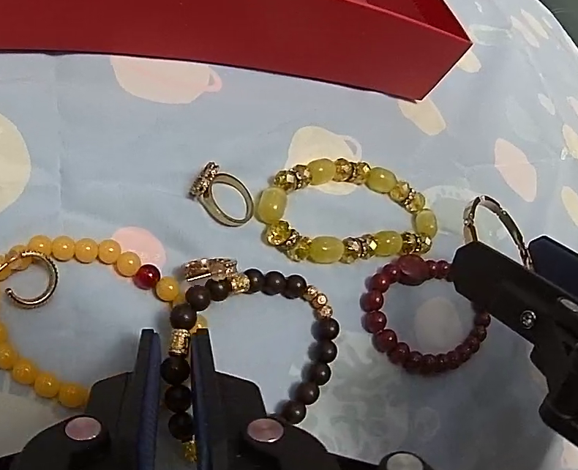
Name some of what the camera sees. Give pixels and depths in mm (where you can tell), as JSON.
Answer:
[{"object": "orange bead bracelet", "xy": [28, 328]}, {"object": "dark wooden bead bracelet", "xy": [251, 342]}, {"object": "ear cuff", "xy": [31, 280], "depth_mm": 118}]

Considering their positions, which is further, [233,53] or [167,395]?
[233,53]

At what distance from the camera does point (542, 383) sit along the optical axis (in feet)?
0.654

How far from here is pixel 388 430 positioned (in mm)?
151

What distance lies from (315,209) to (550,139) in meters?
0.261

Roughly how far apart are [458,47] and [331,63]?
0.070 meters

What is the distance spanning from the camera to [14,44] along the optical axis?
0.142 metres

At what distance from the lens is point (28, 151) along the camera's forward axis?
13.3cm

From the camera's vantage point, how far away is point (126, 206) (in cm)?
14.2

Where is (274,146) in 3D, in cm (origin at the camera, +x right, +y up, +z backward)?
(-0.5, 3.6, -18.1)

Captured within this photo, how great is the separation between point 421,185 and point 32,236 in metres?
0.171

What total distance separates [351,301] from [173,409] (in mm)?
77

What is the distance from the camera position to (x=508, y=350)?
19.5 centimetres

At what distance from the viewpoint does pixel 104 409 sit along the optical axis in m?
0.085

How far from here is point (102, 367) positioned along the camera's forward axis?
0.118 meters

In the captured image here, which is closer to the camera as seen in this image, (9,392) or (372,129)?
(9,392)

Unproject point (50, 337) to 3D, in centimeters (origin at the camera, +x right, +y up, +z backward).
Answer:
(-6.7, -3.0, -11.4)

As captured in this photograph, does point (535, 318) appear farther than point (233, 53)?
No
